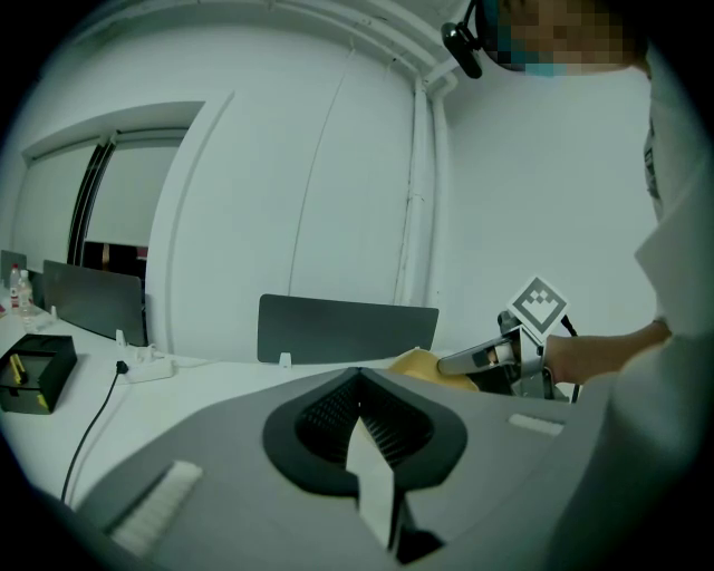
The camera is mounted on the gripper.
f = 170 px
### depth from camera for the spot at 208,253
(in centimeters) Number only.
47.9

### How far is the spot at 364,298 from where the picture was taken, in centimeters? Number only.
77.4

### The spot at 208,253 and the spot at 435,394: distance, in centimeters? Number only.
71.8

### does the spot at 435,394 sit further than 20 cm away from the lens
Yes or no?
no

